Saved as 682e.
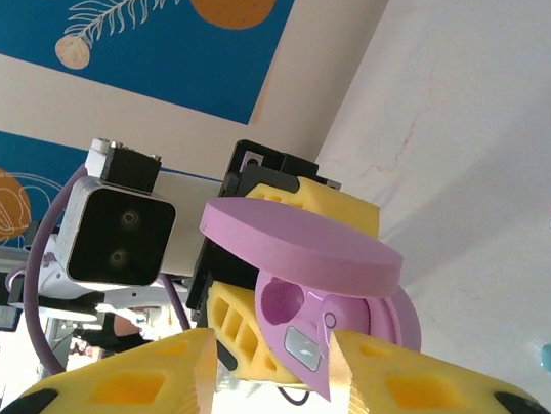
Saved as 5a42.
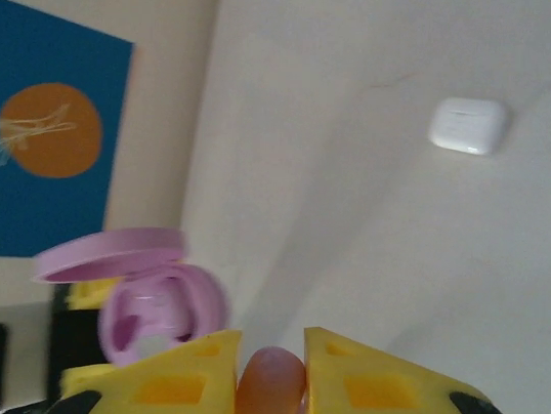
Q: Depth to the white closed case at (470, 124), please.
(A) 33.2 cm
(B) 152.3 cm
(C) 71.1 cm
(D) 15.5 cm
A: (A)
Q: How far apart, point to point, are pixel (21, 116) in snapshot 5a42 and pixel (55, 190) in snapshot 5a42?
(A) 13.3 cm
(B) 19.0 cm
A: (A)
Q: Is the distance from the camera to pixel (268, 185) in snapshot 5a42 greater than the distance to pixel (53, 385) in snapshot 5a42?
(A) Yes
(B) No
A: (A)
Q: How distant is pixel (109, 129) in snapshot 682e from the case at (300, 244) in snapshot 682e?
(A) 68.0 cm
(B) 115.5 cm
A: (A)
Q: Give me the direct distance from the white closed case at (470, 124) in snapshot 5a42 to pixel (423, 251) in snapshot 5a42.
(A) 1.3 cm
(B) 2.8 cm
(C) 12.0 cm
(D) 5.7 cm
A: (C)
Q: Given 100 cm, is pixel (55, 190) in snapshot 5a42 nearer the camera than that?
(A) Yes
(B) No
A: (A)
